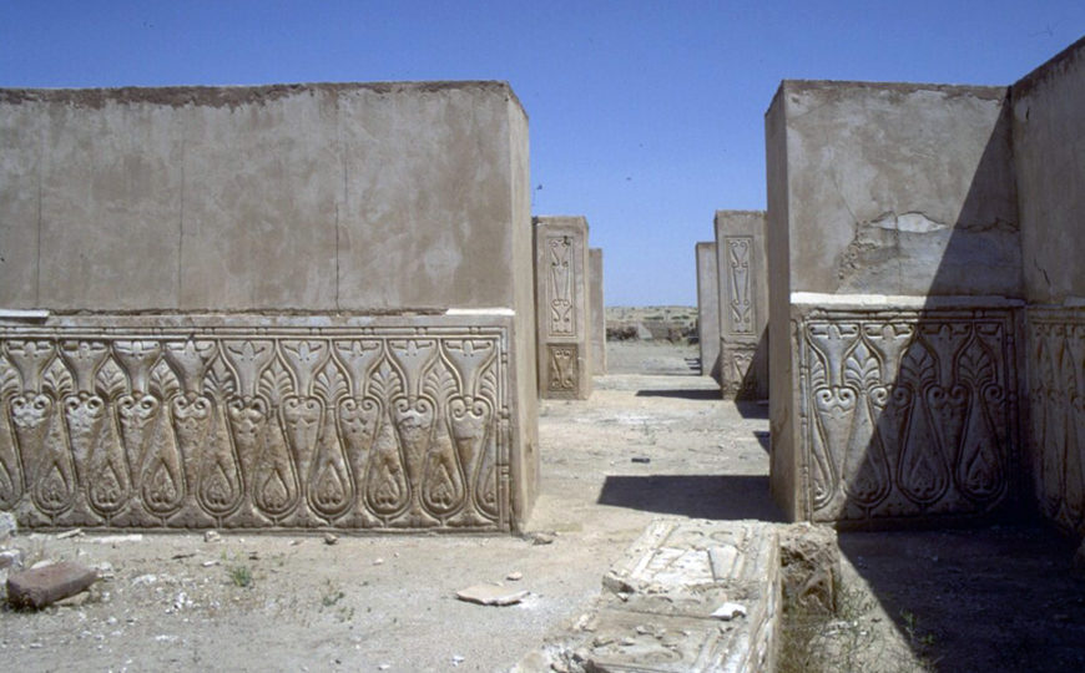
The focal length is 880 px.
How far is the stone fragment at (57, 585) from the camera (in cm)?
379.5
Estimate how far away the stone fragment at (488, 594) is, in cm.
396.1
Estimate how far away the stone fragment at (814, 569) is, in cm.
359.4
